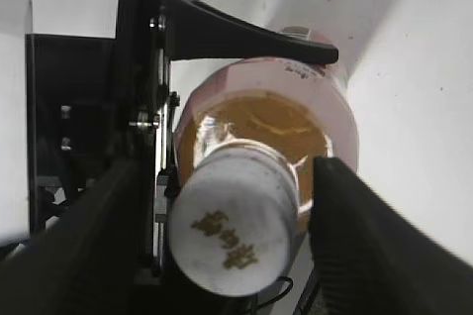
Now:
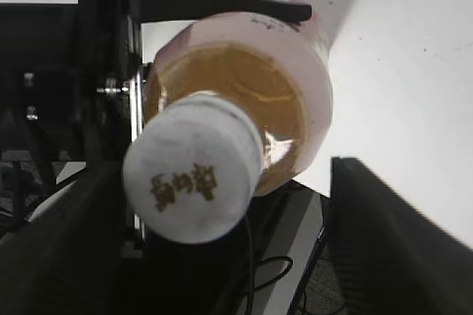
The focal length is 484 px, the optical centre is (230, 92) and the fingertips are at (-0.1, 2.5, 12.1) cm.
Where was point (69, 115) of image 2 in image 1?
[102, 148]
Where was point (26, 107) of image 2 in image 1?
[61, 138]
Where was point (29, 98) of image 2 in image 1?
[64, 129]
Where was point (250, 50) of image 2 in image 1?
[286, 100]
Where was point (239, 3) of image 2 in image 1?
[271, 46]
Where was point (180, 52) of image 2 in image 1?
[218, 98]
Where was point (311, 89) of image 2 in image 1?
[340, 139]
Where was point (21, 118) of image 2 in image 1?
[54, 147]
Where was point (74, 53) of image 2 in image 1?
[110, 87]
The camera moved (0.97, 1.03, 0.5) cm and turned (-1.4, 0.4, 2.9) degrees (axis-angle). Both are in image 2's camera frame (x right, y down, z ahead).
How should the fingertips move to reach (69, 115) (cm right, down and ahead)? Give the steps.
In image 1: (102, 148)
Lens distortion: small
Corrected for the turn = (102, 148) rotated by (1.4, -0.4, -2.9) degrees = (101, 143)
Disparity in x = 101 - 69 = 32 px
Pixels from centre = 101 - 230 = -129 px
Depth = (focal length × move right - pixels from centre × move ahead) / disparity = (484 × 0.97 - (-129) × 0.5) / 32 = (469.48 - (-64.5)) / 32 = 533.98 / 32 = 16.7 cm
Right of the camera = (x - centre x) × depth / focal length = (69 - 230) × 16.7 / 484 = -5.6 cm
Down from the camera = (y - centre y) × depth / focal length = (115 - 92) × 16.7 / 484 = 0.8 cm
From the fingertips = (right, down, depth) - fingertips = (-5.6, 0.8, 16.7) - (-0.1, 2.5, 12.1) = (-5.5, -1.7, 4.6) cm
Would closing now pinch that exact spot? no
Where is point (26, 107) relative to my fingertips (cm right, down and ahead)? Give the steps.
In image 1: (61, 138)
Lens distortion: small
Corrected for the turn = (61, 138) rotated by (1.4, -0.4, -2.9) degrees = (60, 135)
Disparity in x = 60 - 26 = 34 px
Pixels from centre = 60 - 230 = -170 px
Depth = (focal length × move right - pixels from centre × move ahead) / disparity = (484 × 0.97 - (-170) × 0.5) / 34 = (469.48 - (-85)) / 34 = 554.48 / 34 = 16.3 cm
Right of the camera = (x - centre x) × depth / focal length = (26 - 230) × 16.3 / 484 = -6.9 cm
Down from the camera = (y - centre y) × depth / focal length = (107 - 92) × 16.3 / 484 = 0.5 cm
From the fingertips = (right, down, depth) - fingertips = (-6.9, 0.5, 16.3) - (-0.1, 2.5, 12.1) = (-6.8, -2.0, 4.2) cm
Would closing now pinch that exact spot? no
